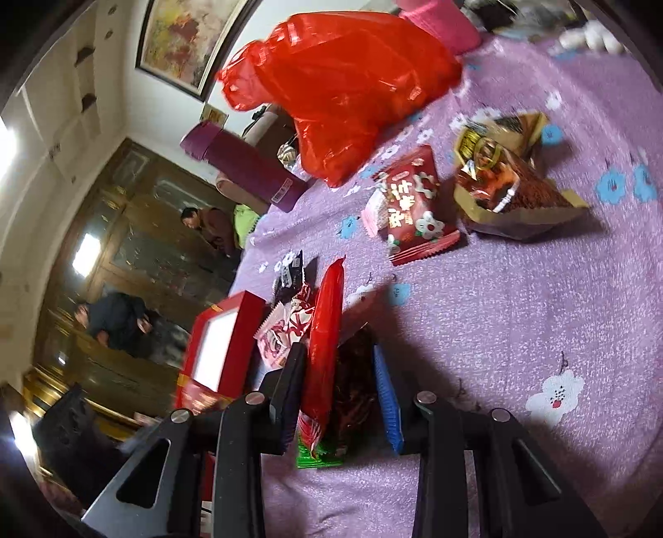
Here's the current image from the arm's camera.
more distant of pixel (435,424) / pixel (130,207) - pixel (130,207)
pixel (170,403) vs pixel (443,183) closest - pixel (443,183)
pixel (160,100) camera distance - 166.5 cm
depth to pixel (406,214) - 15.4 cm
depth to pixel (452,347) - 11.8 cm
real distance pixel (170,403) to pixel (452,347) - 354.9 cm
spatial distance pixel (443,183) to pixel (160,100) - 312.6 cm
